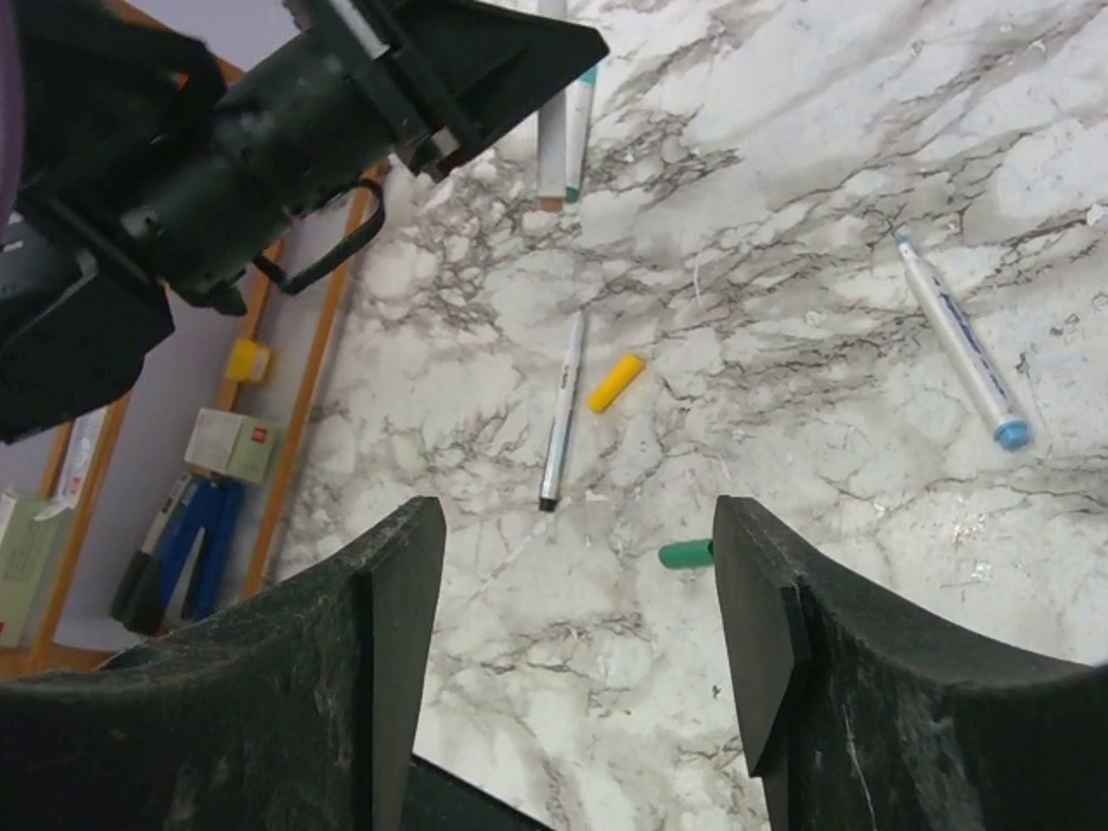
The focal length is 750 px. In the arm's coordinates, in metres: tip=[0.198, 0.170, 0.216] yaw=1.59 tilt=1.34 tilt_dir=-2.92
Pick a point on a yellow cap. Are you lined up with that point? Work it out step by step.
Yellow cap: pixel (615, 383)
Where the gripper would land, going straight down: (934, 615)
Gap right in the image ≈ -0.153 m
Gap up in the image ≈ 0.145 m
Image right, in the arm's axes = (cos(yaw), sin(yaw)) = (cos(1.59), sin(1.59)) = (-0.019, 1.000)
Image up, in the arm's axes = (-sin(yaw), cos(yaw)) = (-1.000, -0.019)
Move = gap right × image right + gap up × image up = -0.153 × (-0.019, 1.000) + 0.145 × (-1.000, -0.019) = (-0.142, -0.156) m
Goal = tip + move = (0.198, 0.170) + (-0.142, -0.156) = (0.056, 0.014) m
Length of the move = √((-0.142)² + (-0.156)²) = 0.211 m
Lined up (within 0.02 m)? 0.211 ≥ 0.02, so no
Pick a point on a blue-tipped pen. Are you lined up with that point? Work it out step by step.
Blue-tipped pen: pixel (961, 340)
Where the gripper would land, going straight down: (934, 615)
Gap right in the image ≈ 0.033 m
Gap up in the image ≈ 0.107 m
Image right, in the arm's axes = (cos(yaw), sin(yaw)) = (cos(1.59), sin(1.59)) = (-0.019, 1.000)
Image up, in the arm's axes = (-sin(yaw), cos(yaw)) = (-1.000, -0.019)
Move = gap right × image right + gap up × image up = 0.033 × (-0.019, 1.000) + 0.107 × (-1.000, -0.019) = (-0.108, 0.031) m
Goal = tip + move = (0.198, 0.170) + (-0.108, 0.031) = (0.090, 0.201) m
Length of the move = √((-0.108)² + 0.031²) = 0.112 m
Lined up (within 0.02 m)? 0.112 ≥ 0.02, so no
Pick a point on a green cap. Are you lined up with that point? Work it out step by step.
Green cap: pixel (684, 554)
Where the gripper would land, going straight down: (934, 615)
Gap right in the image ≈ -0.113 m
Gap up in the image ≈ 0.040 m
Image right, in the arm's axes = (cos(yaw), sin(yaw)) = (cos(1.59), sin(1.59)) = (-0.019, 1.000)
Image up, in the arm's axes = (-sin(yaw), cos(yaw)) = (-1.000, -0.019)
Move = gap right × image right + gap up × image up = -0.113 × (-0.019, 1.000) + 0.040 × (-1.000, -0.019) = (-0.038, -0.114) m
Goal = tip + move = (0.198, 0.170) + (-0.038, -0.114) = (0.160, 0.056) m
Length of the move = √((-0.038)² + (-0.114)²) = 0.120 m
Lined up (within 0.02 m)? 0.120 ≥ 0.02, so no
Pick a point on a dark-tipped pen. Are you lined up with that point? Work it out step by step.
Dark-tipped pen: pixel (563, 414)
Where the gripper would land, going straight down: (934, 615)
Gap right in the image ≈ -0.195 m
Gap up in the image ≈ 0.138 m
Image right, in the arm's axes = (cos(yaw), sin(yaw)) = (cos(1.59), sin(1.59)) = (-0.019, 1.000)
Image up, in the arm's axes = (-sin(yaw), cos(yaw)) = (-1.000, -0.019)
Move = gap right × image right + gap up × image up = -0.195 × (-0.019, 1.000) + 0.138 × (-1.000, -0.019) = (-0.134, -0.198) m
Goal = tip + move = (0.198, 0.170) + (-0.134, -0.198) = (0.064, -0.028) m
Length of the move = √((-0.134)² + (-0.198)²) = 0.239 m
Lined up (within 0.02 m)? 0.239 ≥ 0.02, so no
